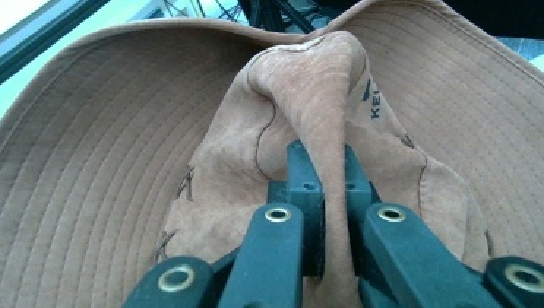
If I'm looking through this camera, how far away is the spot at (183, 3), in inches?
61.7 in

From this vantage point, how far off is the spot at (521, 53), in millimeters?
1269 mm

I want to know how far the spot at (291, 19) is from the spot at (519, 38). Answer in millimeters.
1001 mm

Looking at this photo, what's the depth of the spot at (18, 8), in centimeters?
109.1 cm

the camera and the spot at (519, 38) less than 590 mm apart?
Nope

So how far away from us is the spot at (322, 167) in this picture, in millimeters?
89 mm

